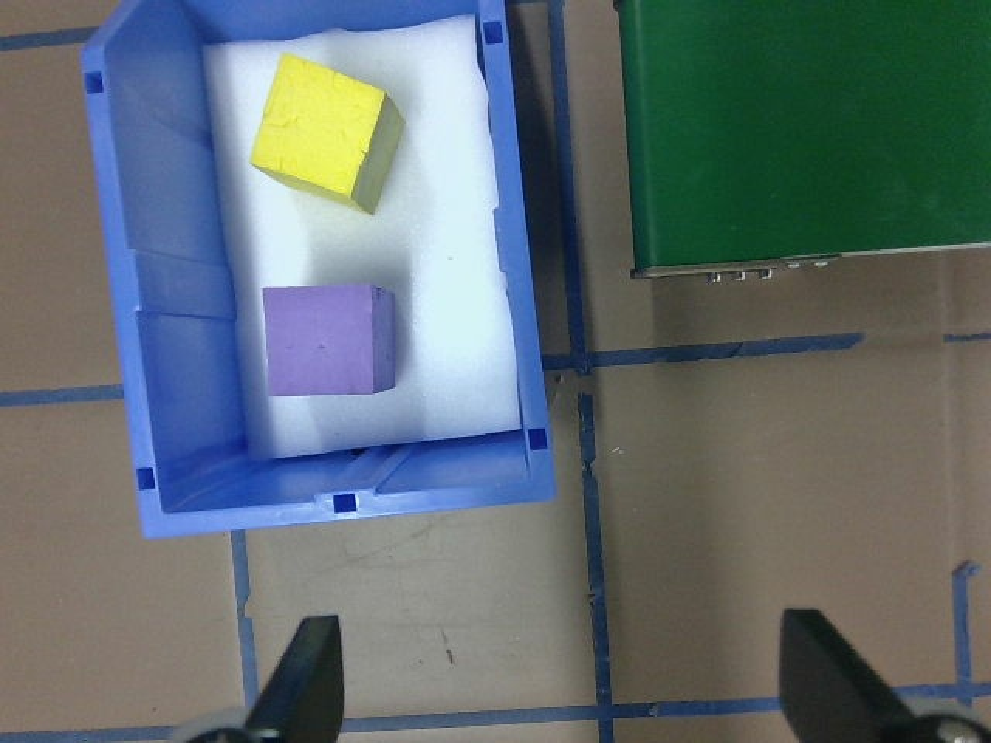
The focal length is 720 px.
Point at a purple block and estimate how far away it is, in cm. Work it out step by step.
Location: (329, 333)
Endpoints: (328, 287), (331, 394)
Size in pixels = √((331 - 328)² + (394 - 287)²) = 107 px
Physical size ≈ 5.7 cm
Depth = focal length × physical size / size in pixels = 720 × 5.7 / 107 = 38.4 cm
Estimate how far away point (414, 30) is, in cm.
43.2
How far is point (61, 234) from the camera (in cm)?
47.8
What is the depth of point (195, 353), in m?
0.390
